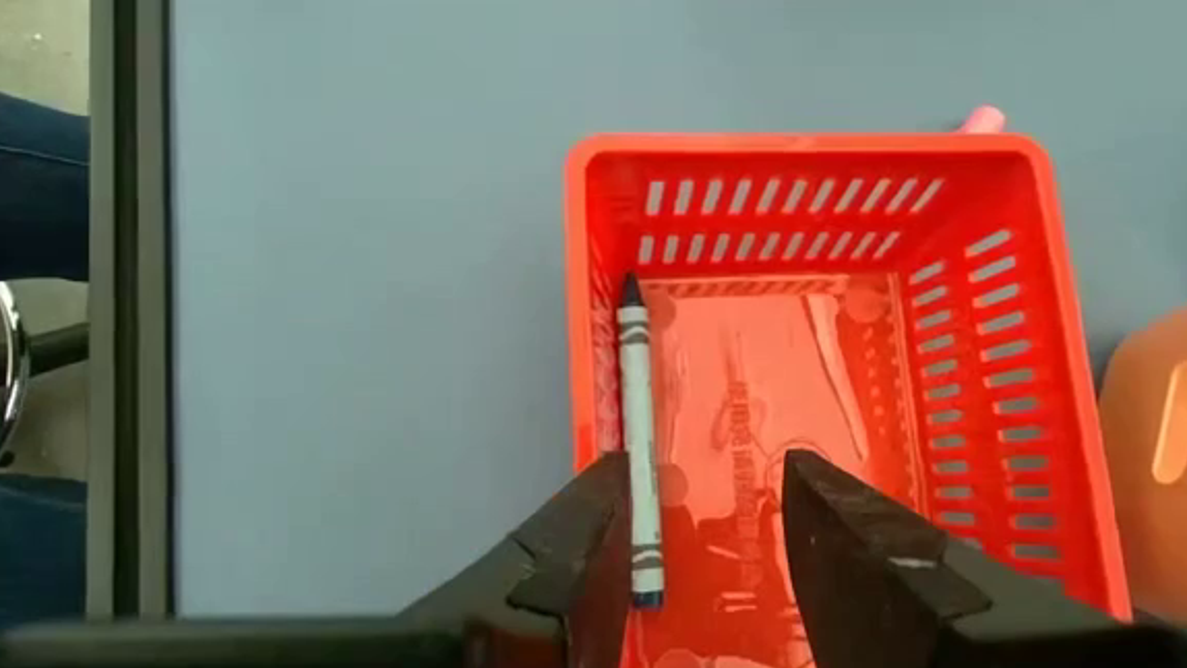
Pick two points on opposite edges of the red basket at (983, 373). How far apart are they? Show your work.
Real size ≈ 11.4 cm
Edge pixels: (574, 458), (1091, 388)
Size in pixels = √((1091 - 574)² + (458 - 388)²) = 522 px
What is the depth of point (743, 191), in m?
0.193
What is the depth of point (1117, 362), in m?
0.200
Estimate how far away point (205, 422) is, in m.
0.184
